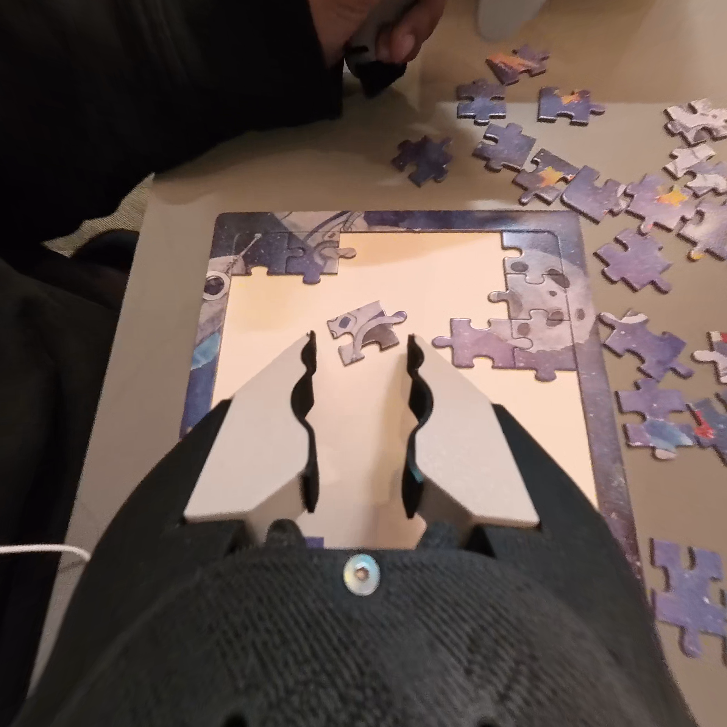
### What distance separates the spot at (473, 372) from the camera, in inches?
6 inches

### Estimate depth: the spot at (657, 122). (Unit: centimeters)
19 centimeters

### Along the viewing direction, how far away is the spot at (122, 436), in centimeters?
16 centimeters

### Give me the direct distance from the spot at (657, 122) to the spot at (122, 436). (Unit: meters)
0.37 meters

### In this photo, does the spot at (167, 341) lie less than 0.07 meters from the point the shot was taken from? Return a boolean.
False

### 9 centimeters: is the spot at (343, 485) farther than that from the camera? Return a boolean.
True

